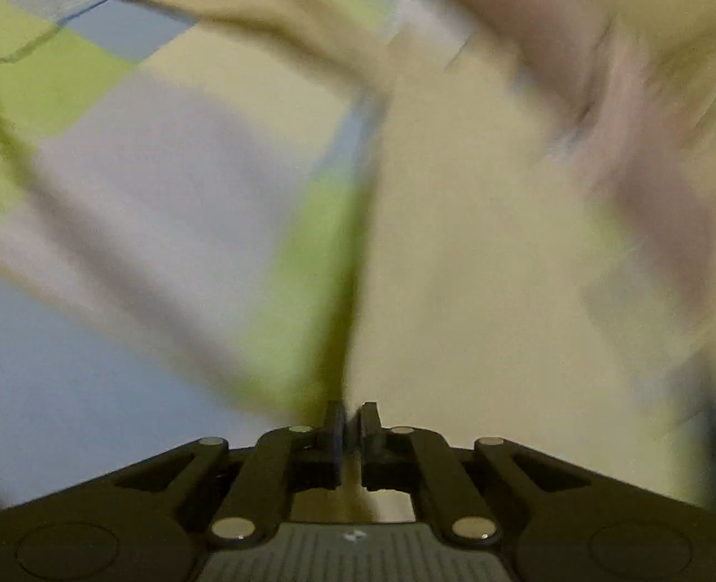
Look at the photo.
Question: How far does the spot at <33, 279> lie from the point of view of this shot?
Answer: 15cm

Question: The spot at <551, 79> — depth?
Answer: 61cm

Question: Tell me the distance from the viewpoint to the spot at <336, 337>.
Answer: 24cm

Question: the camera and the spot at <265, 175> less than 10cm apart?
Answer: No

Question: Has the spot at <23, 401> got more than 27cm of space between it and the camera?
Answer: No

